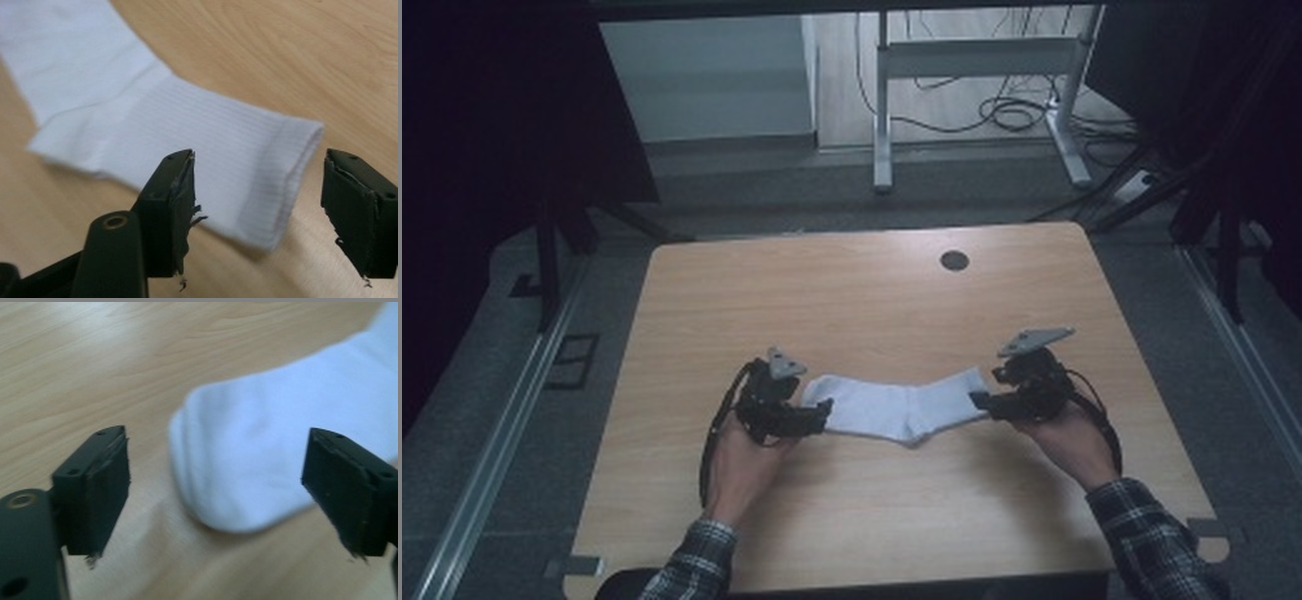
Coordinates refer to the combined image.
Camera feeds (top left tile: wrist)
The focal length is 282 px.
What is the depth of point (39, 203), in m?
0.15
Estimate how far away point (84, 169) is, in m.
0.16
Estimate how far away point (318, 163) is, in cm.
15.9
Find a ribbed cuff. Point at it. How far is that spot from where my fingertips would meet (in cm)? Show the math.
Where the fingertips would meet: pixel (257, 170), depth ≈ 11.2 cm
Ribbed cuff: pixel (251, 174), depth ≈ 15.5 cm
Forward = object depth - fingertip depth = 15.5 - 11.2 = 4.3 cm
Right of the fingertips ≈ 0.0 cm
Down from the fingertips ≈ 0.5 cm
Straight-line distance = √(forward² + right² + down²) = √(4.3² + 0.0² + 0.5²) = 4.3 cm
